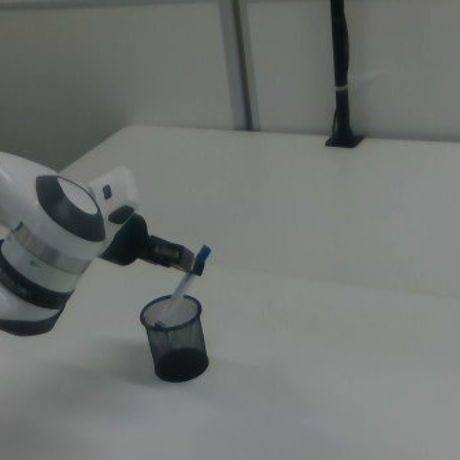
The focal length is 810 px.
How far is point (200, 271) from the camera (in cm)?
116.5
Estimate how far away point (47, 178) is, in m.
0.93
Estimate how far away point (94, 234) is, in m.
0.91
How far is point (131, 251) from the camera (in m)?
1.06
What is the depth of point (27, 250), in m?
0.90
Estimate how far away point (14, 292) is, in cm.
90.5
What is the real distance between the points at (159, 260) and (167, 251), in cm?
3.6
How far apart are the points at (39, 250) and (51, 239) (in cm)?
1.9
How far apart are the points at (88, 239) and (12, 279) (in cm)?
9.6
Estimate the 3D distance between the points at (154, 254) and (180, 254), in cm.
3.6
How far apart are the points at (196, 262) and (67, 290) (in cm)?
26.9
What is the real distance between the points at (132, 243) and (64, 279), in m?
0.17
